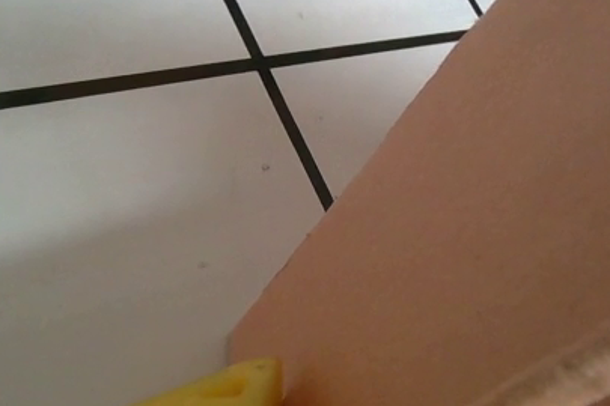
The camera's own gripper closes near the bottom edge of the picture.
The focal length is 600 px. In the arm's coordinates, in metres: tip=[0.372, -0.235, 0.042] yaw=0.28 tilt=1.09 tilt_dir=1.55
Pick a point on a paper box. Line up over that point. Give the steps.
Paper box: at (568, 188)
Going straight down, the gripper lands at: (348, 391)
Gap right in the image: about -0.005 m (measured in the arm's xy plane; from this camera angle, the point appears right of the landing spot)
Gap up in the image: about 0.010 m
Image right, in the arm's axes = (cos(yaw), sin(yaw)) = (cos(0.28), sin(0.28)) = (0.961, 0.276)
Image up, in the arm's axes = (-sin(yaw), cos(yaw)) = (-0.276, 0.961)
Move = gap right * image right + gap up * image up = -0.005 * (0.961, 0.276) + 0.010 * (-0.276, 0.961) = (-0.008, 0.008) m
Goal = tip + move = (0.372, -0.235) + (-0.008, 0.008) = (0.364, -0.227) m
Length of the move = sqrt((-0.008)^2 + 0.008^2) = 0.011 m
Lined up to begin with (within 0.02 m)? 0.011 < 0.02, so yes
